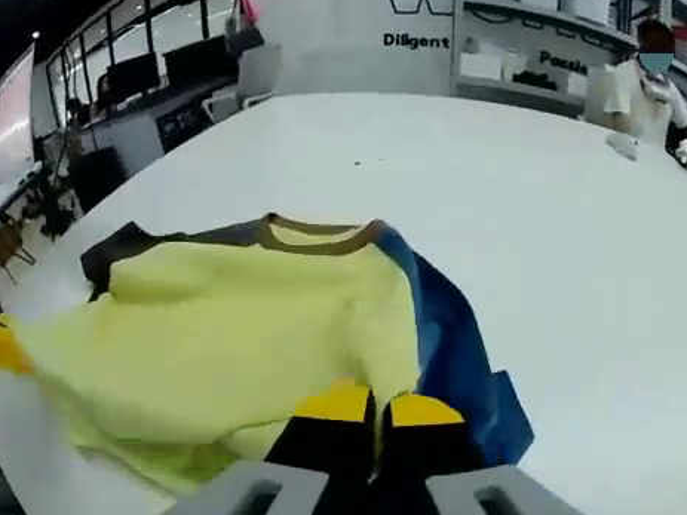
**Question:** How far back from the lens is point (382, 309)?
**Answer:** Depth: 8.2 inches.

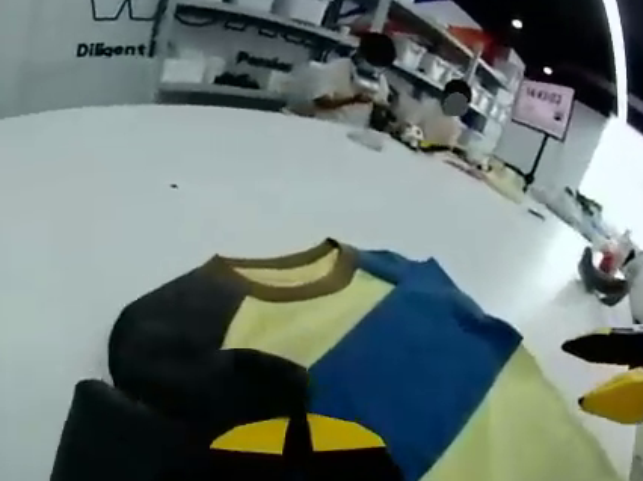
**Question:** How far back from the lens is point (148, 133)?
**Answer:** Depth: 20.3 inches.

